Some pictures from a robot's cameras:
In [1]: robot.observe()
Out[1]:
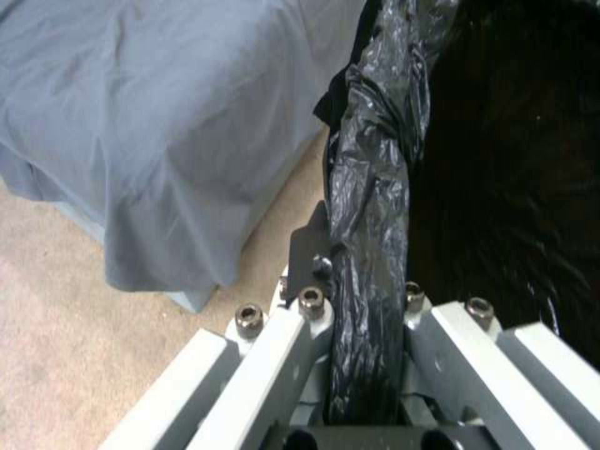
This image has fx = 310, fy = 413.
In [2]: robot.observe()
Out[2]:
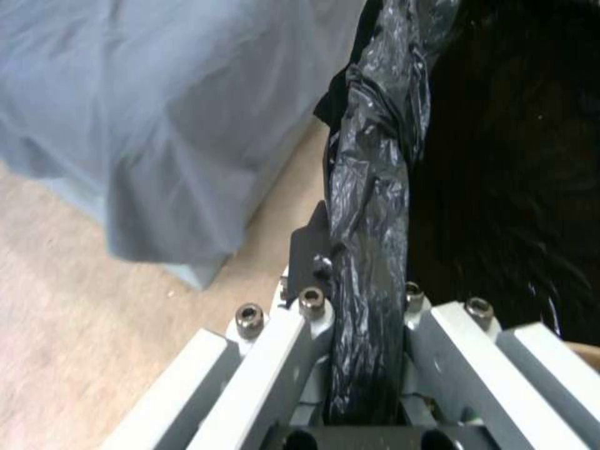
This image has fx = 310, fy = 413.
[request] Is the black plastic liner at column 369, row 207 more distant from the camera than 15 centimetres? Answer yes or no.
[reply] no
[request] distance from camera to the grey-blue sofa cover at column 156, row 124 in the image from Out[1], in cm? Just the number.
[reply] 32.9
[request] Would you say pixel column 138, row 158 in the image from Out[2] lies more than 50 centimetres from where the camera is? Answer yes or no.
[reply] no
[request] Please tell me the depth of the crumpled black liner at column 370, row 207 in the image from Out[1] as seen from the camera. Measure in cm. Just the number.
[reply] 10.1
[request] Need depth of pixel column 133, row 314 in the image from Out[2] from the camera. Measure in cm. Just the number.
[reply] 52.5
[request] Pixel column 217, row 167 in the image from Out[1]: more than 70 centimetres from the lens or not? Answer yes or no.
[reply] no
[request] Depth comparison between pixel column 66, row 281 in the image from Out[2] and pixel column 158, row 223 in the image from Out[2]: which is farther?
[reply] pixel column 66, row 281 in the image from Out[2]
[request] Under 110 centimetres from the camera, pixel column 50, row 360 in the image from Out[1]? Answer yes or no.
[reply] yes
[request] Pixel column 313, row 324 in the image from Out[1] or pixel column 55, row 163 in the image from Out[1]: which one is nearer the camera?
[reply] pixel column 313, row 324 in the image from Out[1]
